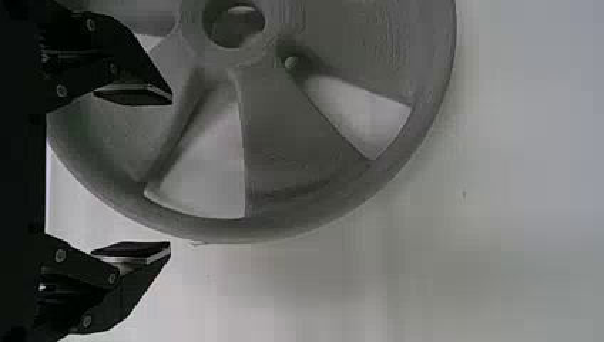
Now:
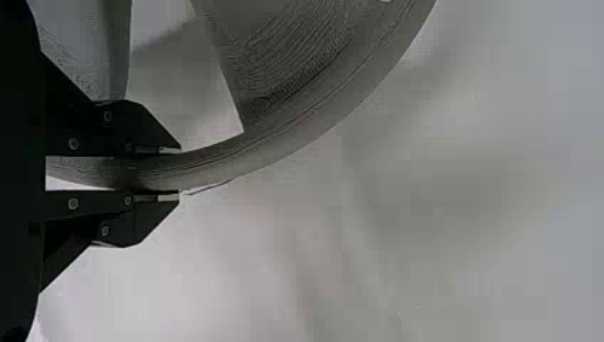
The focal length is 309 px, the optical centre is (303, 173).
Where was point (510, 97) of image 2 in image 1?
[563, 260]
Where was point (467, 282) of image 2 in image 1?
out of view
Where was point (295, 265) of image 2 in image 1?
out of view
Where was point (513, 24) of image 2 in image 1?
[583, 189]
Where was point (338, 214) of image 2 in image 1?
[357, 323]
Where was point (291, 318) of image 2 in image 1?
out of view
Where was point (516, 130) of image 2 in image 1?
[562, 296]
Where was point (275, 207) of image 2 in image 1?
[298, 296]
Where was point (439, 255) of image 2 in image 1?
out of view
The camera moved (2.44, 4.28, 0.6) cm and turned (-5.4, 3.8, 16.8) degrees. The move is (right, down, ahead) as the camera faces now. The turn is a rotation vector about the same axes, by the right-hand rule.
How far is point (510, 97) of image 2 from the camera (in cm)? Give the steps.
In image 1: (563, 260)
Lens distortion: small
Corrected for the turn = (563, 260) rotated by (5.4, -3.8, -16.8) degrees = (536, 156)
Parallax in y = 156 − 97 = 59 px
Pixels from centre = 156 − 173 = -17 px
Depth = (focal length × move down − pixels from centre × move ahead) / parallax = (309 × 4.28 − (-17) × 0.6) / 59 = (1322.52 − (-10.2)) / 59 = 1332.72 / 59 = 22.6 cm
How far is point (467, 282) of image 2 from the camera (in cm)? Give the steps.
In image 1: out of view, so can't triangulate
Estimated depth ≈ 22.3 cm
